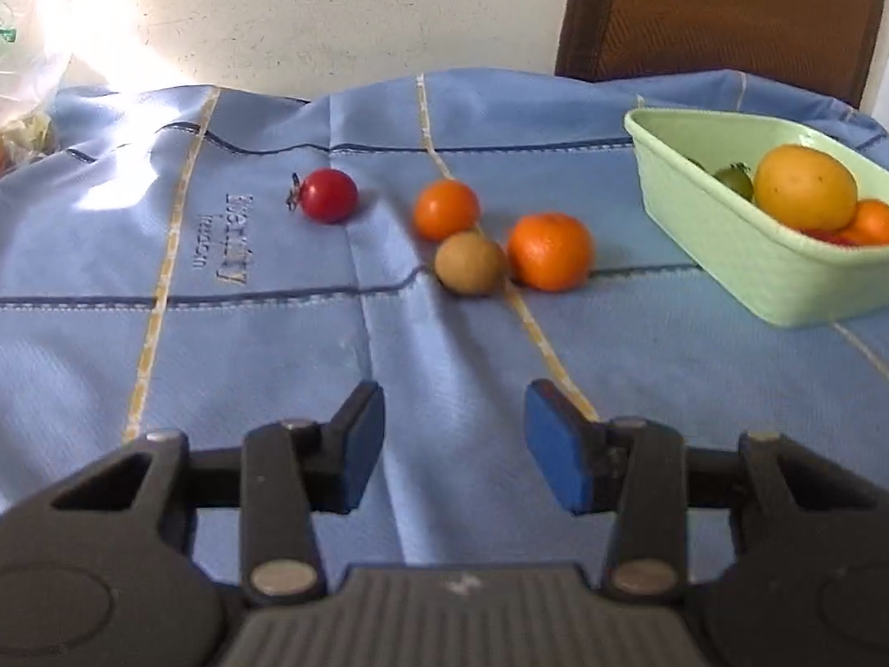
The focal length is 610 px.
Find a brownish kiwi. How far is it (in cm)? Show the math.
Location: (470, 264)
Edges: (433, 263), (507, 263)
Apparent size = 507 - 433 = 74 px
True size ≈ 3.0 cm
Depth = focal length * true size / apparent size = 610 * 3.0 / 74 = 24.7 cm
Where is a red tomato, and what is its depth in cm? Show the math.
Location: (328, 195)
Edges: (304, 215), (351, 178)
Apparent size = sqrt((351 - 304)^2 + (215 - 178)^2) = 60 px
True size ≈ 2.9 cm
Depth = focal length * true size / apparent size = 610 * 2.9 / 60 = 29.5 cm
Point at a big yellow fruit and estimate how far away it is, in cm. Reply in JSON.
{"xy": [805, 187], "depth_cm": 28.7}
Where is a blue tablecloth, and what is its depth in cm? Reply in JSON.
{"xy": [40, 346], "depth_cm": 19.1}
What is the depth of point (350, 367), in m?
0.21
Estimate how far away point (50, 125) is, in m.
0.35
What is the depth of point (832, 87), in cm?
54.2
